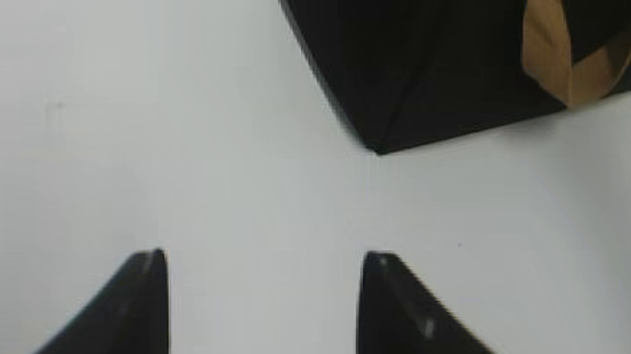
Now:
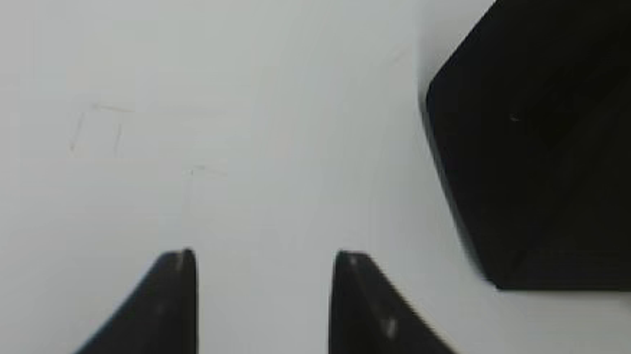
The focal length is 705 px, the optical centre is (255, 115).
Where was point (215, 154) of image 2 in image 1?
[71, 87]
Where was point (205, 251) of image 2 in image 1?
[82, 191]
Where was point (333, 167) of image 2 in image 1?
[198, 72]
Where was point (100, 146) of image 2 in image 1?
out of view
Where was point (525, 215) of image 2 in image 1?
[390, 80]
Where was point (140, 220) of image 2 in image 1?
[4, 176]
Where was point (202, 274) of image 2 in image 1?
[84, 215]
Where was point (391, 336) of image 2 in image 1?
on the gripper
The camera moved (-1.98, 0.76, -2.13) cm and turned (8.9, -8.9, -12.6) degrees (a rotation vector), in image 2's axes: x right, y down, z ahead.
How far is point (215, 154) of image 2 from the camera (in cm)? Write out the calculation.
Same point in image 1: (71, 87)
Lens distortion: small
With the camera's turn undone = (71, 87) rotated by (-8.9, 8.9, 12.6) degrees = (182, 169)
Disparity in x = 182 - 215 = -33 px
Pixels from centre = 182 - 255 = -73 px
Depth = (focal length · move right - pixels from centre · move ahead) / disparity = (705 · (-1.98) - (-73) · (-2.13)) / (-33) = (-1395.9 - 155.49) / (-33) = -1551.39 / (-33) = 47.0 cm
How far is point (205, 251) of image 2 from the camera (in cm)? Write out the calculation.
Same point in image 1: (82, 191)
Lens distortion: small
With the camera's turn undone = (82, 191) rotated by (-8.9, 8.9, 12.6) degrees = (167, 272)
Disparity in x = 167 - 205 = -38 px
Pixels from centre = 167 - 255 = -88 px
Depth = (focal length · move right - pixels from centre · move ahead) / disparity = (705 · (-1.98) - (-88) · (-2.13)) / (-38) = (-1395.9 - 187.44) / (-38) = -1583.34 / (-38) = 41.7 cm
